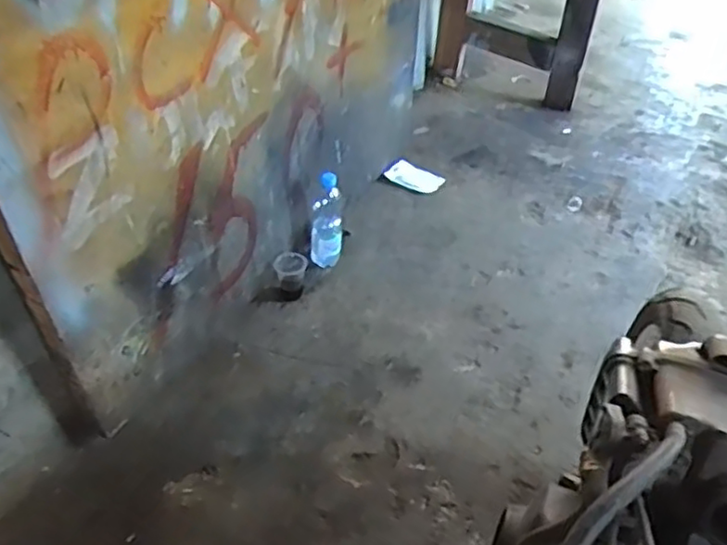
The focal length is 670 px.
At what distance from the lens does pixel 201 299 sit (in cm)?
128.5

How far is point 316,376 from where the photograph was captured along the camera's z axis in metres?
1.365

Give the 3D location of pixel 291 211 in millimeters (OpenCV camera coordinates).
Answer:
(-159, -135, 1486)

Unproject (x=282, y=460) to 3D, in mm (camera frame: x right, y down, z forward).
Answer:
(-146, 339, 1207)

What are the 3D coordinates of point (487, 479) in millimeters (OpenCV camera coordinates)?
(220, 368, 1175)

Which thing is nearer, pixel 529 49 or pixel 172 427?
pixel 172 427

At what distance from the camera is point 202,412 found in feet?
4.568

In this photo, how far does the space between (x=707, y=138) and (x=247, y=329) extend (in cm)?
157.5

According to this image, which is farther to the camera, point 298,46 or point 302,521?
point 298,46

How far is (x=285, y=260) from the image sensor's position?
152.5 centimetres

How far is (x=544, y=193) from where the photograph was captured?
6.038 feet

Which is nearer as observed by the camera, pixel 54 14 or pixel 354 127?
pixel 54 14

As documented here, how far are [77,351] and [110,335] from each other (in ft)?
0.186

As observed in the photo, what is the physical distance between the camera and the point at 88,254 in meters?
0.998

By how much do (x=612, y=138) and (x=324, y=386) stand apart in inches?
51.24

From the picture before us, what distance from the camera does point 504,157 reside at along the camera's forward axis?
1997 millimetres

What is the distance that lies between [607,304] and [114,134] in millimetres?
1105

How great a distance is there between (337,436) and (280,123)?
61.9 cm

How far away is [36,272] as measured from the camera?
91.9 cm

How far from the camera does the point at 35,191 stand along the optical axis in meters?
0.864

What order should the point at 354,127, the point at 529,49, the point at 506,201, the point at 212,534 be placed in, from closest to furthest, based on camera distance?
the point at 212,534 < the point at 354,127 < the point at 506,201 < the point at 529,49

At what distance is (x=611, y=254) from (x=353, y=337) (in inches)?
26.84

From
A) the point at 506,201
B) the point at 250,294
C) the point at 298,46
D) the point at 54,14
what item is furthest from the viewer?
the point at 506,201
